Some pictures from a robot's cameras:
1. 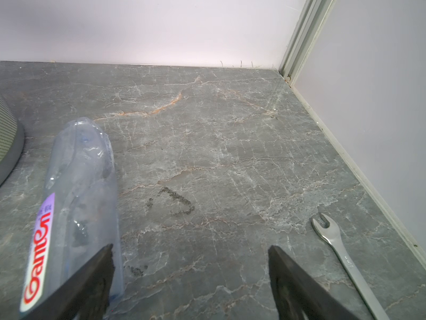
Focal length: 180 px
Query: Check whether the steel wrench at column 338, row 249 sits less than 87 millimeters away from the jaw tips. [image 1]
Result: nope
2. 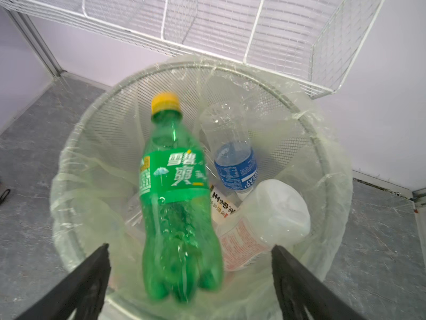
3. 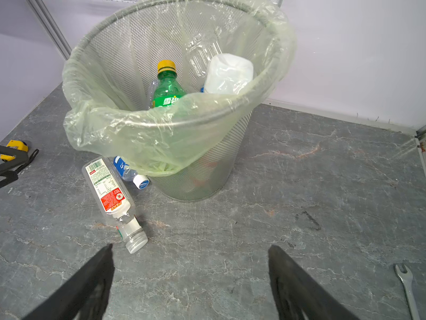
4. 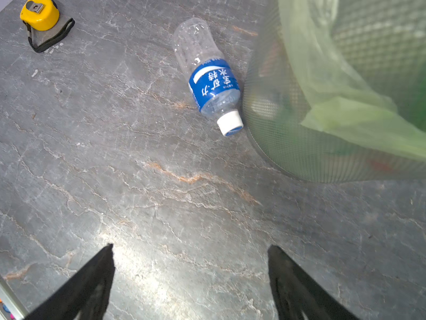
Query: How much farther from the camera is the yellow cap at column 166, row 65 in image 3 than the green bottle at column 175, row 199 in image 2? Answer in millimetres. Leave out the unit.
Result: 148
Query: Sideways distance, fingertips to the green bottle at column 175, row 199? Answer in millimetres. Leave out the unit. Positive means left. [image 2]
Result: 16
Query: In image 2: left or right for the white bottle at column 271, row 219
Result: right
